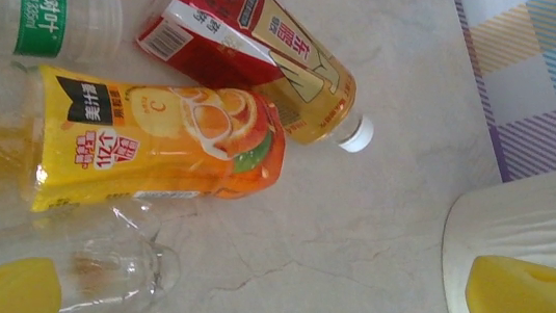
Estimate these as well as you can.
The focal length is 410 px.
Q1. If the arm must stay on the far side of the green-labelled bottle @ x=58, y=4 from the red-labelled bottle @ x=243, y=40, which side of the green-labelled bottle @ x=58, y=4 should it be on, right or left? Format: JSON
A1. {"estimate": "left"}

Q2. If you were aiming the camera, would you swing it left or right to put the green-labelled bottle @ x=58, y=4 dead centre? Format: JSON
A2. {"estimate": "left"}

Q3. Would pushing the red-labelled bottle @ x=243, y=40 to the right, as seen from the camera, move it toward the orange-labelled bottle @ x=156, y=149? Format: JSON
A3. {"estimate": "no"}

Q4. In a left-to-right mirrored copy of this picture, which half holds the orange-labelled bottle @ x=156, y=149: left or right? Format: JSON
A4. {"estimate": "right"}

